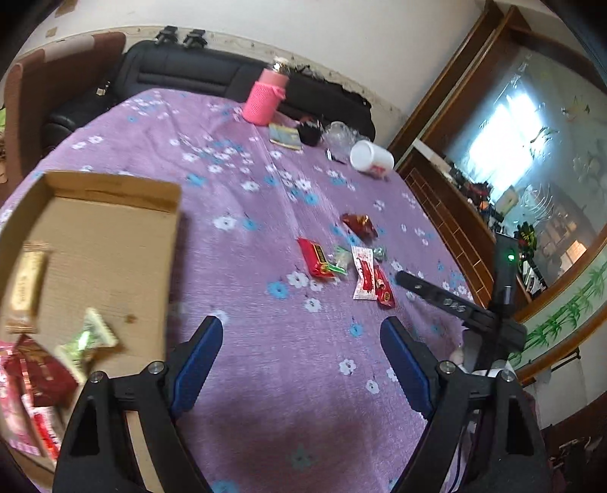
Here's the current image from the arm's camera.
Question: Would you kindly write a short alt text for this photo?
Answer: A robot gripper reaches over a table with wrapped sweets, some of them in an open cardboard box.

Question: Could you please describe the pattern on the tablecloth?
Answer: It has a floral pattern of small white and blue flowers.

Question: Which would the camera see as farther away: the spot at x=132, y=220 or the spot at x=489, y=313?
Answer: spot at x=132, y=220

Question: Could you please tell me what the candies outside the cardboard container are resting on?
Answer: A cloth-covered table.

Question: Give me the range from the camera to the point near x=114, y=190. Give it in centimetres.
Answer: 19.5

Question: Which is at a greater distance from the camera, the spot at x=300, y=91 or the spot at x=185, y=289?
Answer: spot at x=300, y=91

